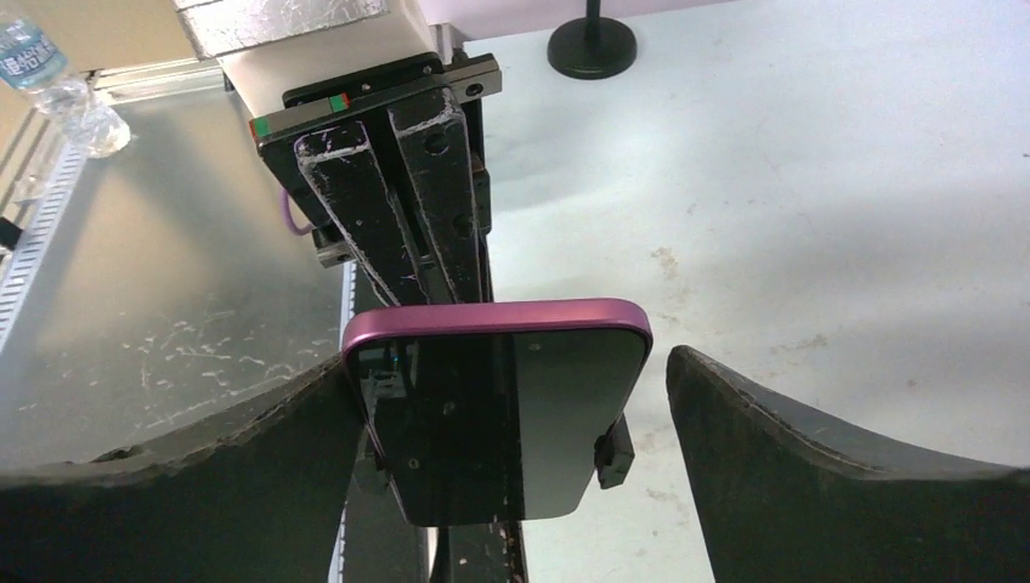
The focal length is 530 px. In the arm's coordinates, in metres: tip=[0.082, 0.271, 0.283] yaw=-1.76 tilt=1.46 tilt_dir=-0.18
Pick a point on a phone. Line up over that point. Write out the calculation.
Phone: at (494, 383)
Spot straight below the gripper: (556, 523)
Error right in the picture ≈ -0.004 m
Error up in the picture ≈ -0.016 m, after correcting for the viewing angle (in raw pixels, the point is above the landing spot)
Picture right, in the arm's axes = (cos(yaw), sin(yaw)) = (cos(-1.76), sin(-1.76)) = (-0.188, -0.982)
Picture up, in the arm's axes = (-sin(yaw), cos(yaw)) = (0.982, -0.188)
Move = error right × picture right + error up × picture up = -0.004 × (-0.188, -0.982) + (-0.016) × (0.982, -0.188) = (-0.015, 0.007) m
New position = tip + move = (0.082, 0.271) + (-0.015, 0.007) = (0.067, 0.278) m
Length of the move = √((-0.015)² + 0.007²) = 0.017 m
Already lined up (within 0.02 m)? 0.017 < 0.02, so yes
